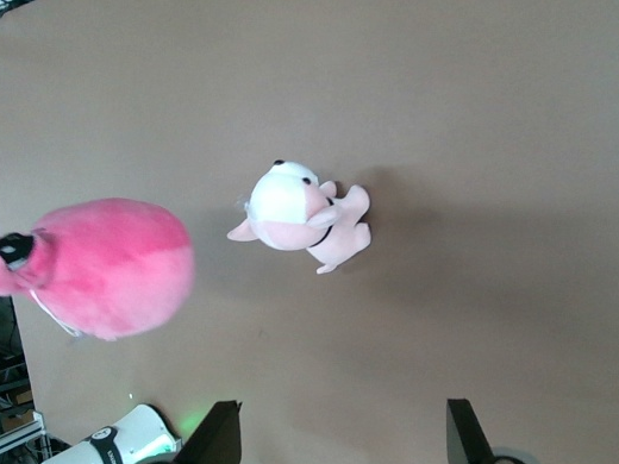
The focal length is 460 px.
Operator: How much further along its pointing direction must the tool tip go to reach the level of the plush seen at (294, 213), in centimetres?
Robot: roughly 40.6 cm
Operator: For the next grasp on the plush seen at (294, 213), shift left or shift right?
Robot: left
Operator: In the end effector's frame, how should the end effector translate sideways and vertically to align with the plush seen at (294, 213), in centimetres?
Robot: left by 8.1 cm, up by 5.5 cm
